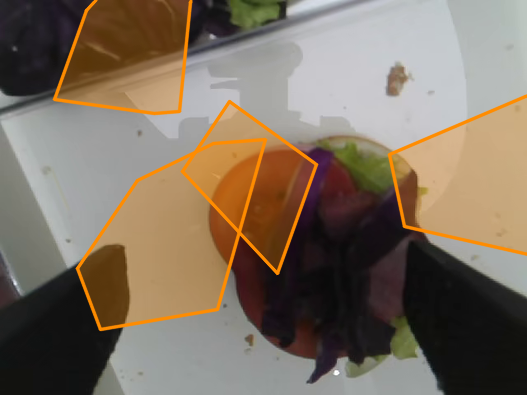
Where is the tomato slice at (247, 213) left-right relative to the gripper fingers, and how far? left: 0.007 m
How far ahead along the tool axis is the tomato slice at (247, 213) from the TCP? 0.041 m
